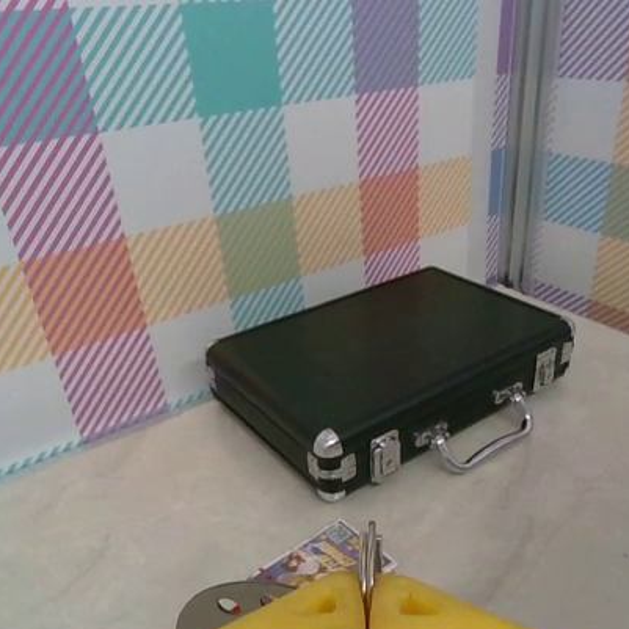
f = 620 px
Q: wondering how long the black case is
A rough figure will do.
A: About 31 cm.
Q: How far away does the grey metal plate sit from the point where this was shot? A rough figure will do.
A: About 39 cm.
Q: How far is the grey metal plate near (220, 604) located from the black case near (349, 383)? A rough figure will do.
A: About 20 cm.
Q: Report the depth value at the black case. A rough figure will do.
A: About 50 cm.
